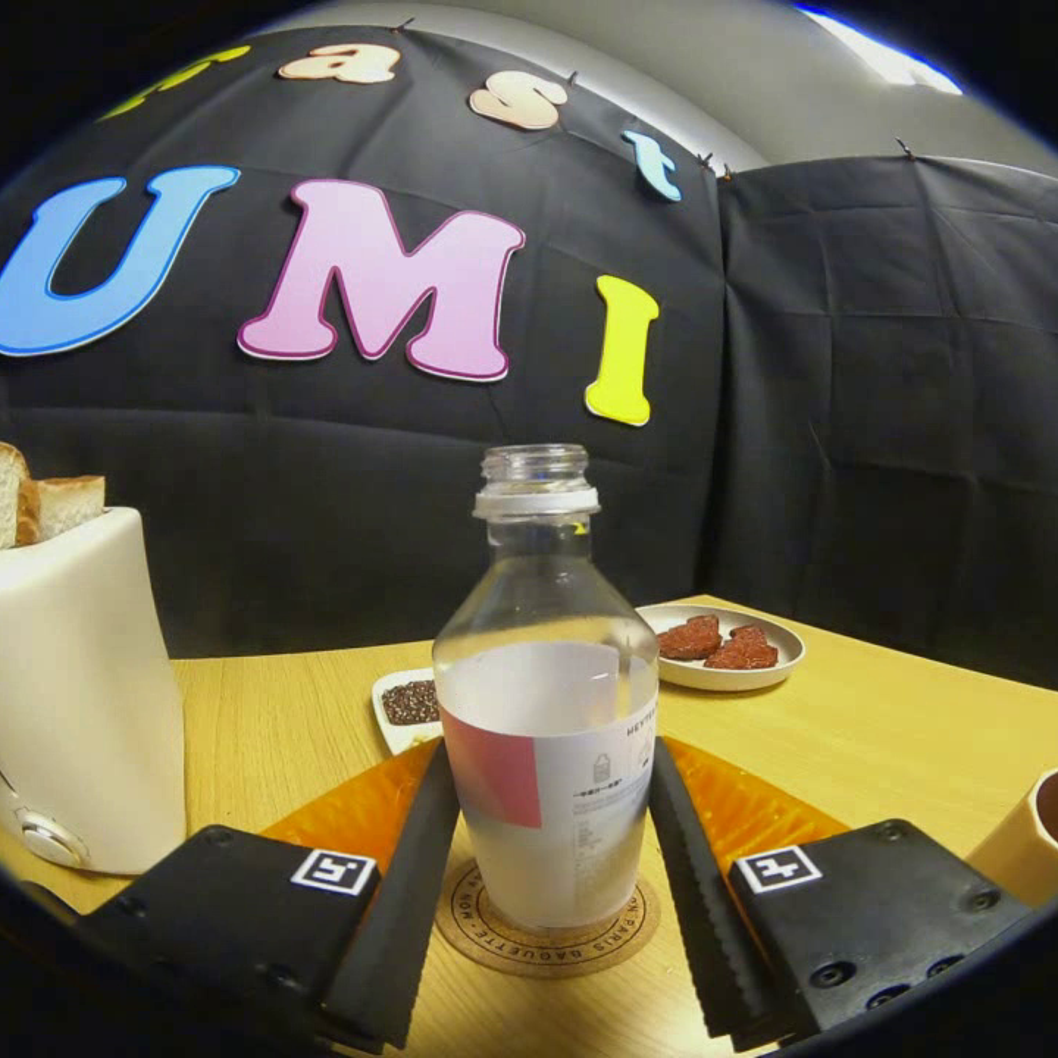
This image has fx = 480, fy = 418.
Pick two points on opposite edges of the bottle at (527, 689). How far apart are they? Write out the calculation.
Real size: about 5.5 cm
Edges: (435, 689), (659, 689)
Size in the image = 659 - 435 = 224 px
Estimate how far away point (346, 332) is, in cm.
45.9
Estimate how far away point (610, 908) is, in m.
0.12
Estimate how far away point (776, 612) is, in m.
1.06
